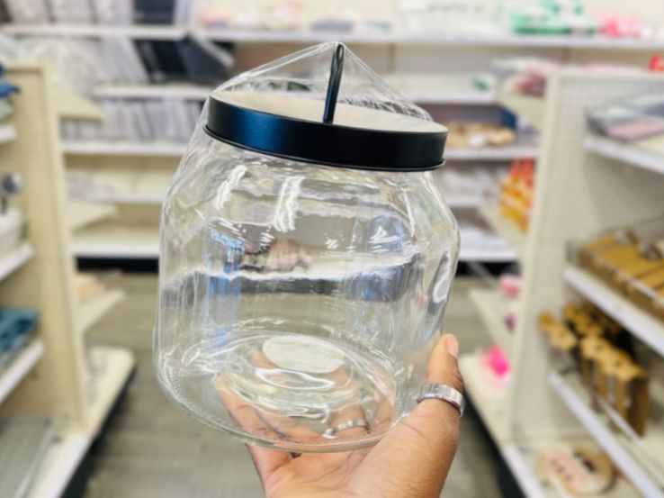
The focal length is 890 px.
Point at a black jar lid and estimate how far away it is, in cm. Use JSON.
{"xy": [326, 129], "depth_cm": 45.1}
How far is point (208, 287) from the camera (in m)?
0.589
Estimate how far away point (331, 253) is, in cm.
58.8
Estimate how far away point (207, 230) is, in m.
0.565
